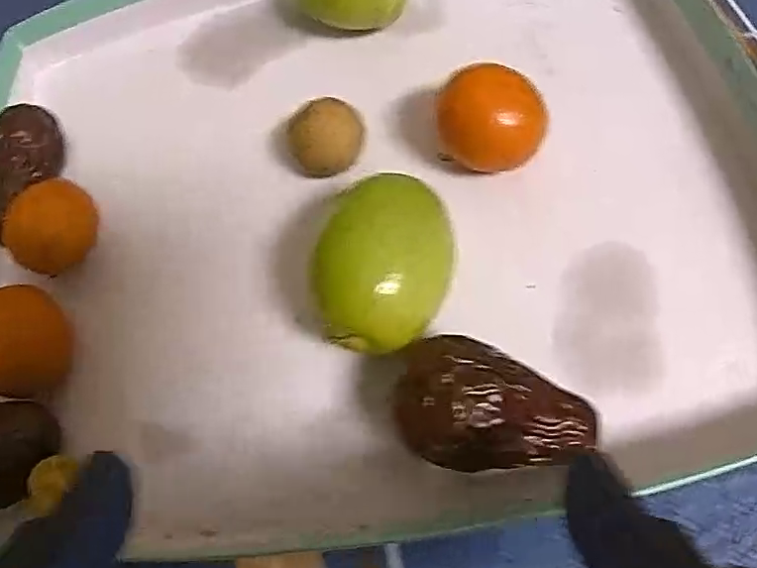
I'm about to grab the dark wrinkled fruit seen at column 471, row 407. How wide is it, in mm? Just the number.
29
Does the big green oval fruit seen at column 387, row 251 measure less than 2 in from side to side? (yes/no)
yes
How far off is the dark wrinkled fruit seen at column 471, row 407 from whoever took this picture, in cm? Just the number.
14.2
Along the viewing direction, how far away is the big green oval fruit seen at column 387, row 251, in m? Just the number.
0.151
